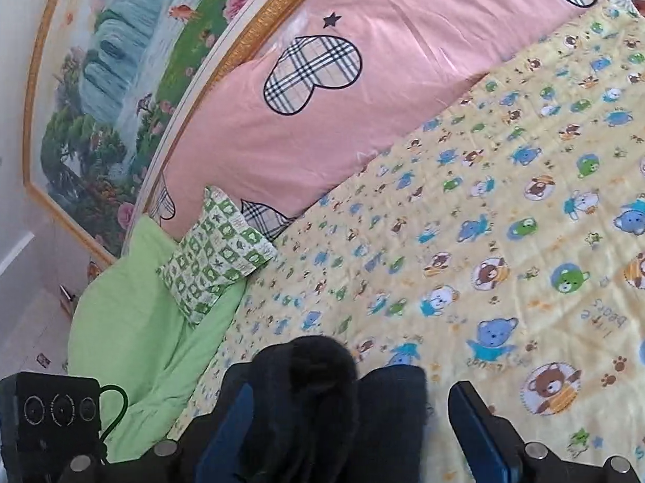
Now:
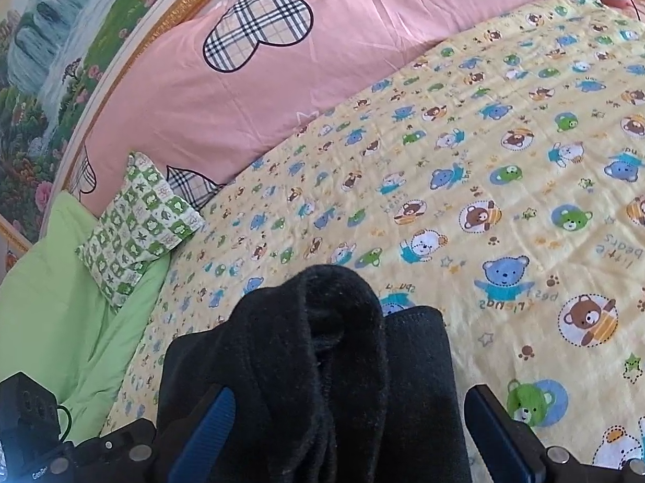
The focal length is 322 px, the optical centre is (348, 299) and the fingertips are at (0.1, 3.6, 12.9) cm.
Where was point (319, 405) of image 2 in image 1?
[300, 432]
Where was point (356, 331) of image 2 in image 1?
[341, 382]
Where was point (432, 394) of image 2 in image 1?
[390, 437]
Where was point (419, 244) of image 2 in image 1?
[436, 298]
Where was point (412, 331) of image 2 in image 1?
[387, 385]
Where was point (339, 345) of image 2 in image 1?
[332, 389]
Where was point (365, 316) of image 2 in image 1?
[344, 373]
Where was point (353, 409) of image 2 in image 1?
[328, 439]
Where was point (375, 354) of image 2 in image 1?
[349, 401]
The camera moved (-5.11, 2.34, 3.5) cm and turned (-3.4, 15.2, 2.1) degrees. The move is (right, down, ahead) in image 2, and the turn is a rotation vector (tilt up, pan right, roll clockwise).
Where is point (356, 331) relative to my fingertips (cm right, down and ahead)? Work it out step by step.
Match in image 1: (341, 382)
Lens distortion: small
With the camera's turn undone = (341, 382) rotated by (3.4, -15.2, -2.1) degrees = (257, 367)
Parallax in x = 257 − 356 = -99 px
Pixels from centre = 257 − 348 = -91 px
Depth = (focal length × move right − pixels from centre × move ahead) ÷ parallax = (322 × (-5.11) − (-91) × 3.5) ÷ (-99) = (-1645.42 − (-318.5)) ÷ (-99) = -1326.92 ÷ (-99) = 13.4 cm
Right of the camera = (x − centre x) × depth ÷ focal length = (356 − 348) × 13.4 ÷ 322 = 0.3 cm
Down from the camera = (y − centre y) × depth ÷ focal length = (331 − 299) × 13.4 ÷ 322 = 1.3 cm
Offset = (right, down, depth) − fingertips = (0.3, 1.3, 13.4) − (0.1, 3.6, 12.9) = (0.2, -2.3, 0.5) cm
Between the fingers? no
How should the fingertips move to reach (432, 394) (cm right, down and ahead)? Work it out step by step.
Match in image 1: (390, 437)
Lens distortion: small
With the camera's turn undone = (390, 437) rotated by (3.4, -15.2, -2.1) degrees = (309, 415)
Parallax in x = 309 − 432 = -123 px
Pixels from centre = 309 − 348 = -39 px
Depth = (focal length × move right − pixels from centre × move ahead) ÷ parallax = (322 × (-5.11) − (-39) × 3.5) ÷ (-123) = (-1645.42 − (-136.5)) ÷ (-123) = -1508.92 ÷ (-123) = 12.3 cm
Right of the camera ≈ 3.4 cm
Down from the camera ≈ 3.8 cm
Offset = (right, down, depth) − fingertips = (3.4, 3.8, 12.3) − (0.1, 3.6, 12.9) = (3.3, 0.2, -0.6) cm
Between the fingers? maybe
